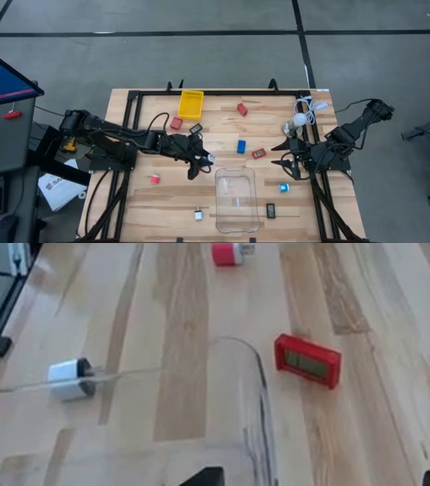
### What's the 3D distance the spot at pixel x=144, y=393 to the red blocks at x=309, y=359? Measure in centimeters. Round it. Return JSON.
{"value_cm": 16}

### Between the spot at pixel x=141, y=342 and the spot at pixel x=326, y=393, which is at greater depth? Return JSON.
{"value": "spot at pixel x=141, y=342"}

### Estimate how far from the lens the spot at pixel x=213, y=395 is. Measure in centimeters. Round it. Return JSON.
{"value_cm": 46}

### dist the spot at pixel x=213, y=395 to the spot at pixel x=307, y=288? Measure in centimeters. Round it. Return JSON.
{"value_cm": 19}

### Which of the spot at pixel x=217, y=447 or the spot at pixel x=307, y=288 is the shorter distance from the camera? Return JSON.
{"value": "spot at pixel x=217, y=447"}

